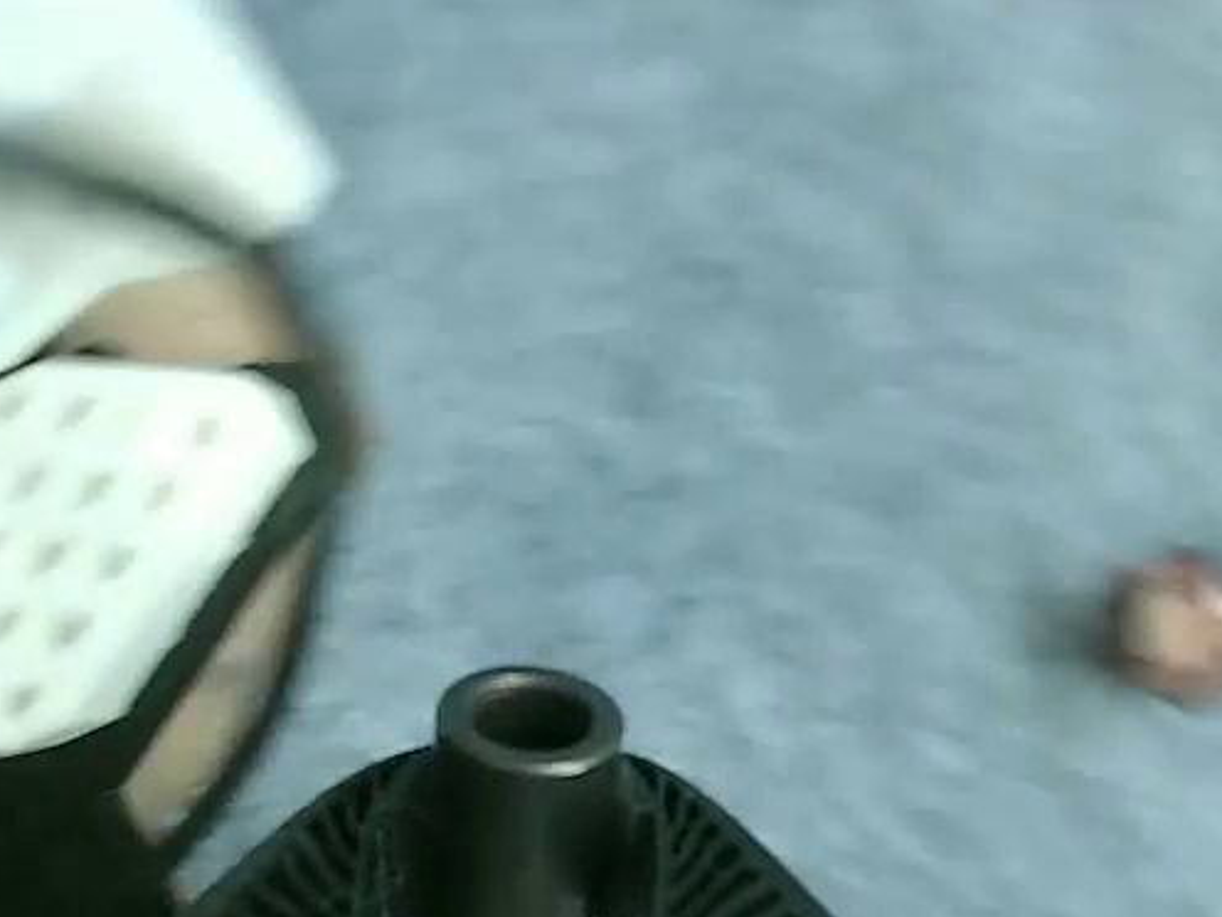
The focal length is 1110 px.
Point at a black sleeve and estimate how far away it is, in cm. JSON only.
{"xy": [521, 851], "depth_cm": 10.7}
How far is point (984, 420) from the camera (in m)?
0.149
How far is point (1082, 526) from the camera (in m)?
0.147
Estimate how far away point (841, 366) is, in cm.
15.1
